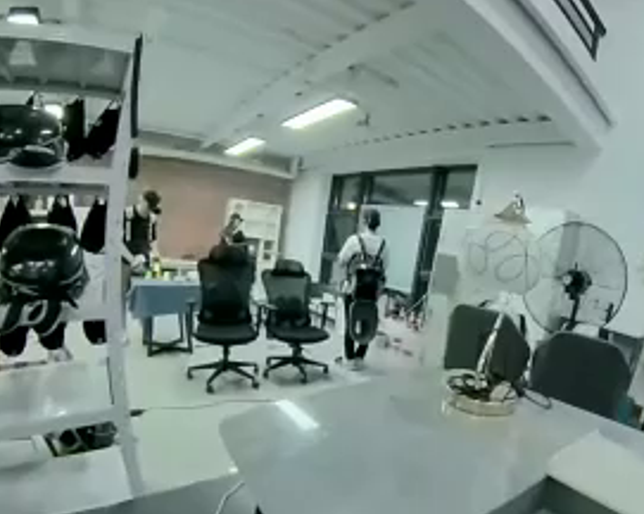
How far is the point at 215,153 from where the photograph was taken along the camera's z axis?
6.059 meters

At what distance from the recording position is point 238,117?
4.767 meters

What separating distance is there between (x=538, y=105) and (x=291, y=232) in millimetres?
4686

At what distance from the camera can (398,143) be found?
4.864 meters

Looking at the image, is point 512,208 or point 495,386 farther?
point 495,386

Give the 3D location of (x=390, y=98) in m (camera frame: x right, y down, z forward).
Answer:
(0.628, -1.667, 3.807)

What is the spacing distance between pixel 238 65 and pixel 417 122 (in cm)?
201.0

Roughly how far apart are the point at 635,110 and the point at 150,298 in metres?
4.655

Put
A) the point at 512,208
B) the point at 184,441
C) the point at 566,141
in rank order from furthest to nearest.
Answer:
the point at 566,141 → the point at 184,441 → the point at 512,208

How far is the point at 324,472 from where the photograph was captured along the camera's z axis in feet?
1.258

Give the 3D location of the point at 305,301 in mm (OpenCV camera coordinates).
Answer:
(-174, 432, 3741)

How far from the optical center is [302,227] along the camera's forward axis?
6299mm

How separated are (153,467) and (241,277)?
74.65 inches

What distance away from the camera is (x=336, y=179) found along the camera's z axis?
5.915 m

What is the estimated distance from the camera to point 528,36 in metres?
1.952

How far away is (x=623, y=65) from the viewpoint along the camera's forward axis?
2568 mm

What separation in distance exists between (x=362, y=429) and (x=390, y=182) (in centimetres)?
511.0

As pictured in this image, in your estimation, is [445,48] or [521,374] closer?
[521,374]

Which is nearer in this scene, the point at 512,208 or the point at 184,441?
the point at 512,208

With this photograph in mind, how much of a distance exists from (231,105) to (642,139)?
174.29 inches

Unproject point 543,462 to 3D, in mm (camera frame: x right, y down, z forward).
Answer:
(303, 286, 384)

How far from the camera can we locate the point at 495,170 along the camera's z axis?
3615mm

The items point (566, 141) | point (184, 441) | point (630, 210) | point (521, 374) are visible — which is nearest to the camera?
point (521, 374)
